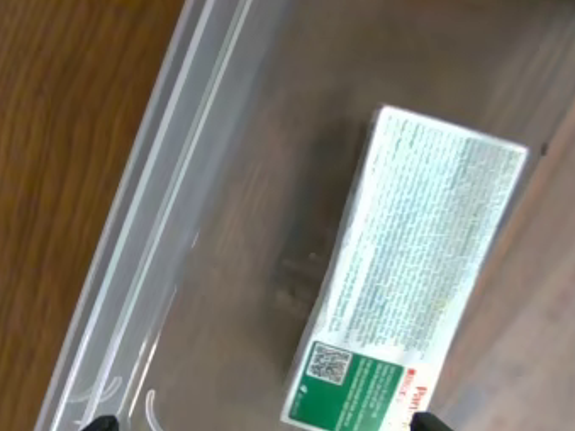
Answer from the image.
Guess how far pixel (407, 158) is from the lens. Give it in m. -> 0.190 m
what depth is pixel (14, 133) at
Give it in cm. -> 22.8 cm
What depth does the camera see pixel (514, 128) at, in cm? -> 22.0 cm
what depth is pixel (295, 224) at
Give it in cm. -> 22.9 cm
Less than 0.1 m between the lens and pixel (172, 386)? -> no
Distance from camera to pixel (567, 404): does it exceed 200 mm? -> yes
